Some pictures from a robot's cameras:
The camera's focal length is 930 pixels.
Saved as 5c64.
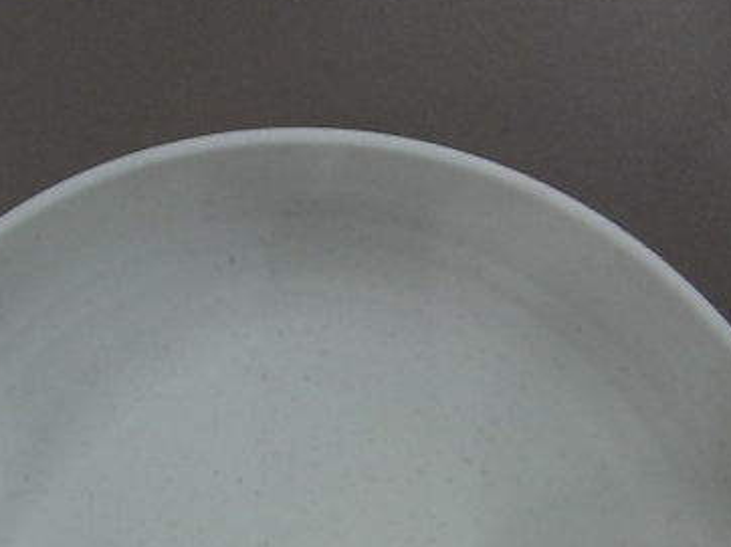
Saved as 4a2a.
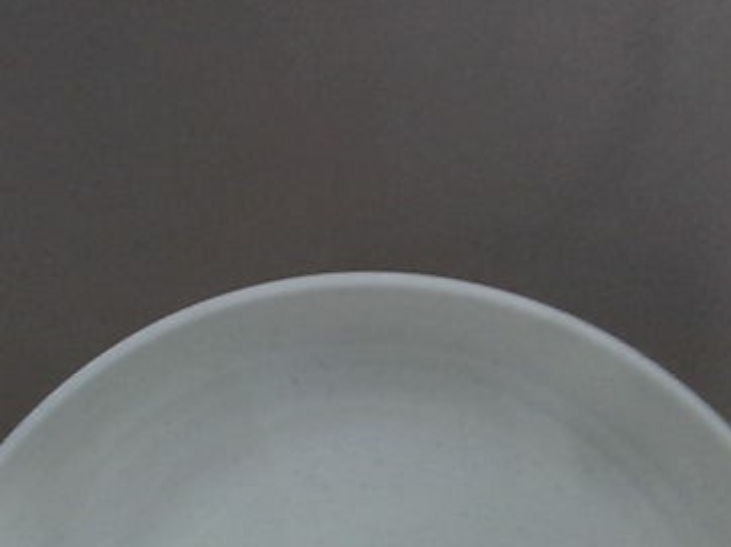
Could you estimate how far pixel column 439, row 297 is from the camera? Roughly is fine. 19 cm
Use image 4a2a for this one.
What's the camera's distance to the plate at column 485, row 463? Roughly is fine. 21 cm
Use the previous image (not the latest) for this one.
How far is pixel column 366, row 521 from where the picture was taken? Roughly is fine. 19 cm
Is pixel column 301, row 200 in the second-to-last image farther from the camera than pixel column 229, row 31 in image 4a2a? no
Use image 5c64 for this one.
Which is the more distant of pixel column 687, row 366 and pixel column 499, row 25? pixel column 499, row 25
